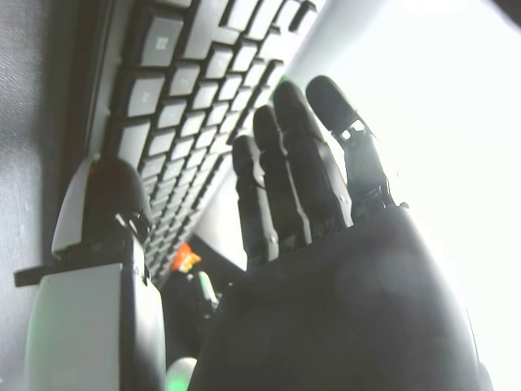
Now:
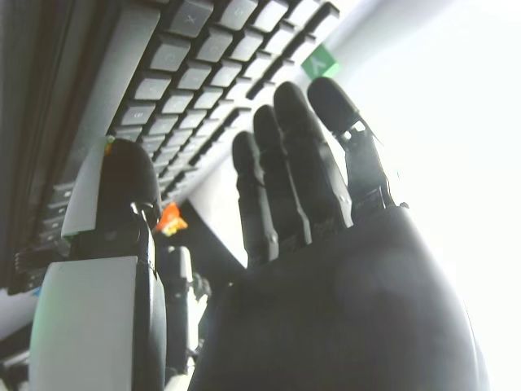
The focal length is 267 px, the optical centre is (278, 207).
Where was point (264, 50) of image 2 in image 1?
[245, 85]
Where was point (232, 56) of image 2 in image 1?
[220, 99]
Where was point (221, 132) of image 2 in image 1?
[221, 160]
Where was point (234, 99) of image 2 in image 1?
[227, 131]
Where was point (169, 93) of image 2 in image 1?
[175, 143]
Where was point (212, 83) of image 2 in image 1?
[208, 123]
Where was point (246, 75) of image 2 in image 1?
[233, 109]
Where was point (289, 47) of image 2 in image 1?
[264, 76]
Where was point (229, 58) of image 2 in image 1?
[217, 100]
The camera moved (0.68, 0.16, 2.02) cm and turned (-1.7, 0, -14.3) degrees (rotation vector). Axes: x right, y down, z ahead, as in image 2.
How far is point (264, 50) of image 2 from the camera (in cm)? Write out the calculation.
In image 1: (245, 85)
Lens distortion: small
With the camera's turn undone = (245, 85) rotated by (1.7, 0, 14.3) degrees = (277, 71)
Shift in y = 71 − 50 = 21 px
Pixels from centre = 71 − 207 = -136 px
Depth = (focal length × move down − pixels from centre × move ahead) ÷ shift = (267 × 0.16 − (-136) × 2.02) ÷ 21 = (42.72 − (-274.72)) ÷ 21 = 317.44 ÷ 21 = 15.1 cm
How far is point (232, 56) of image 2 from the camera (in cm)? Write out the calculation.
In image 1: (220, 99)
Lens distortion: small
With the camera's turn undone = (220, 99) rotated by (1.7, 0, 14.3) degrees = (249, 79)
Shift in y = 79 − 56 = 23 px
Pixels from centre = 79 − 207 = -128 px
Depth = (focal length × move down − pixels from centre × move ahead) ÷ shift = (267 × 0.16 − (-128) × 2.02) ÷ 23 = (42.72 − (-258.56)) ÷ 23 = 301.28 ÷ 23 = 13.1 cm
